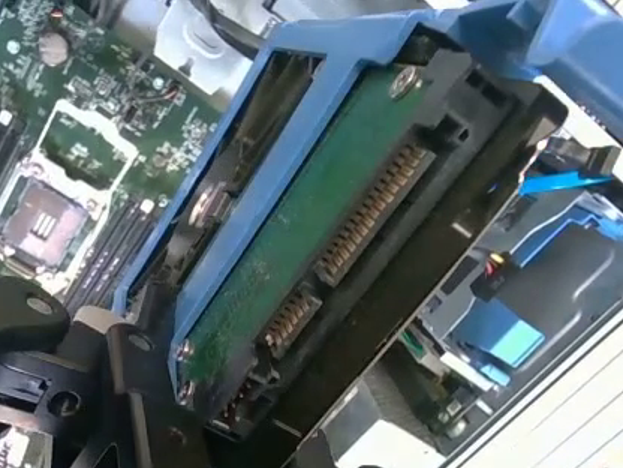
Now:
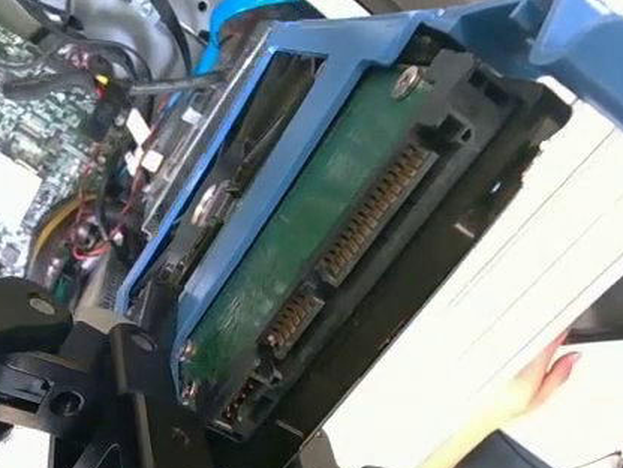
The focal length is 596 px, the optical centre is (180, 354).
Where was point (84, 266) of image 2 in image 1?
hidden
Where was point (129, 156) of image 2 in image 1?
hidden
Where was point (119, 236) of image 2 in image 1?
hidden
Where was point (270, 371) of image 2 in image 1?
moved
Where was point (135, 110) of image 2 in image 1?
hidden
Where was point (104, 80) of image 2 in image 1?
hidden
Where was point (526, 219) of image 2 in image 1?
out of view
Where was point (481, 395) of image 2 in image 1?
[612, 442]
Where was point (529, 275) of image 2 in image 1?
out of view
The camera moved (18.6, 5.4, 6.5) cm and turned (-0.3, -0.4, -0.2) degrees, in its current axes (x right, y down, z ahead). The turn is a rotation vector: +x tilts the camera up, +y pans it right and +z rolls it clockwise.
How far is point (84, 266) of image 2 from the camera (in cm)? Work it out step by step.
Match in image 1: hidden, so can't triangulate
Depth by eye: about 42.5 cm
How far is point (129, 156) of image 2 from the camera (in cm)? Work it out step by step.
Match in image 1: hidden, so can't triangulate
Depth by eye: about 38.0 cm
